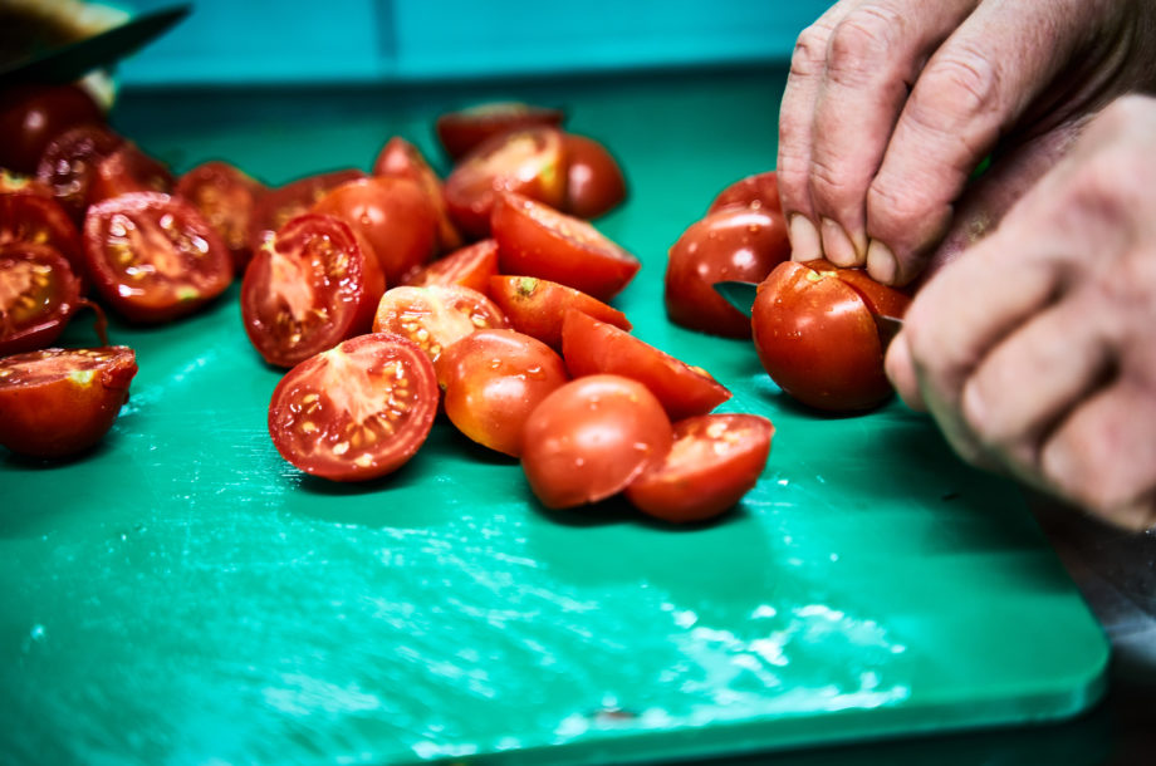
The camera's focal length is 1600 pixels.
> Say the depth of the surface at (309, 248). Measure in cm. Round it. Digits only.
47
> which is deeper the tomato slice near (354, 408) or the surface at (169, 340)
surface at (169, 340)
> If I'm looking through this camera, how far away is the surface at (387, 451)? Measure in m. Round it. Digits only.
0.39
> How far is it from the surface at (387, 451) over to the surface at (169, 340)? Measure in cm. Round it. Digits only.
14
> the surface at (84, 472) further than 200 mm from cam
Yes
